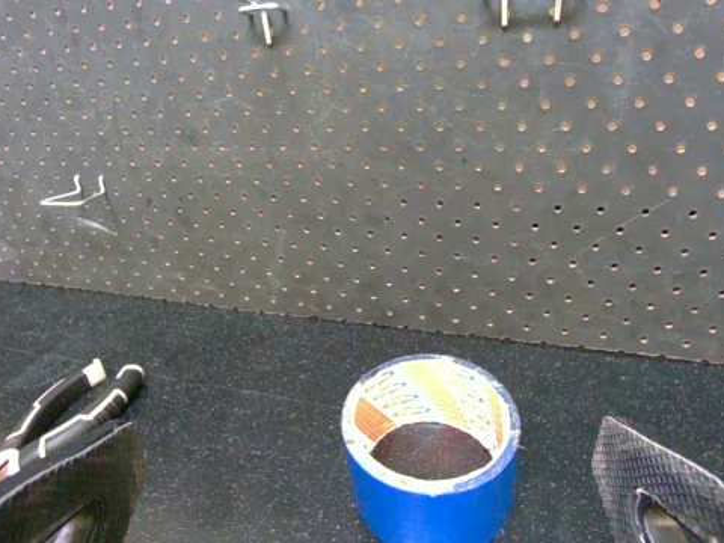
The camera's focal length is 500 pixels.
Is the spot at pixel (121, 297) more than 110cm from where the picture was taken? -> No
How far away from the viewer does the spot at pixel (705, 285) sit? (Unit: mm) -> Approx. 310mm
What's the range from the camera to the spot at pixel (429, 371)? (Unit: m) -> Approx. 0.282m
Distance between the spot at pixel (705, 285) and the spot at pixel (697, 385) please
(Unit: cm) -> Approx. 6.4cm
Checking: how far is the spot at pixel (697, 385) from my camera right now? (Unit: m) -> Approx. 0.313m
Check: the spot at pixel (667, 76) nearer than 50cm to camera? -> Yes
